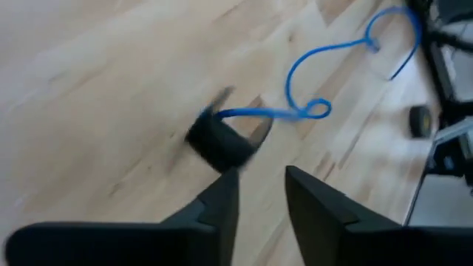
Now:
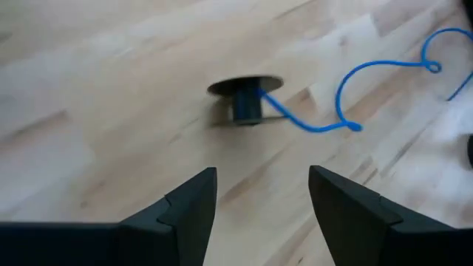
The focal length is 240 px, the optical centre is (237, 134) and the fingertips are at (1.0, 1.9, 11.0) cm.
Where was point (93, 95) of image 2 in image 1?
out of view
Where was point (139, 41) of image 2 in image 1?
[45, 81]
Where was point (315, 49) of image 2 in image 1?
[263, 49]
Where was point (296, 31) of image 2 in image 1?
[241, 32]
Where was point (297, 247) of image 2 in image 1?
[273, 251]
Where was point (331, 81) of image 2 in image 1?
[282, 80]
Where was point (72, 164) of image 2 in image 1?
out of view
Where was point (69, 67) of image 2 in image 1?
out of view
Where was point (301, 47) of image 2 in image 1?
[248, 50]
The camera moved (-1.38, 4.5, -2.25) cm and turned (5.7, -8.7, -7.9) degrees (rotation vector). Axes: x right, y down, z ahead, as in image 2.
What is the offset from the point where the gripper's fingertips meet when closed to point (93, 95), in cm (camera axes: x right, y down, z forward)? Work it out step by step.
In image 1: out of view, so can't triangulate
Depth ≈ 19.3 cm
Right of the camera = (x - centre x) · depth / focal length = (93 - 237) · 19.3 / 240 = -11.6 cm
Down from the camera = (y - centre y) · depth / focal length = (95 - 134) · 19.3 / 240 = -3.1 cm
Offset = (right, down, depth) - fingertips = (-11.6, -3.1, 19.3) - (1.0, 1.9, 11.0) = (-12.6, -5.0, 8.3) cm
Between the fingers? no
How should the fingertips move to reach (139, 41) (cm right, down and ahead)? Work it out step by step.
In image 1: (45, 81)
Lens distortion: small
Without the rotation = (45, 81) rotated by (-5.7, 8.7, 7.9) degrees = (108, 89)
Shift in y = 89 - 41 = 48 px
Pixels from centre = 89 - 134 = -45 px
Depth = (focal length · move down - pixels from centre · move ahead) / shift = (240 · 4.5 - (-45) · (-2.25)) / 48 = (1080 - 101.25) / 48 = 978.75 / 48 = 20.4 cm
Right of the camera ≈ -8.5 cm
Down from the camera ≈ -8.1 cm
Offset = (right, down, depth) - fingertips = (-8.5, -8.1, 20.4) - (1.0, 1.9, 11.0) = (-9.5, -10.0, 9.4) cm
Between the fingers? no
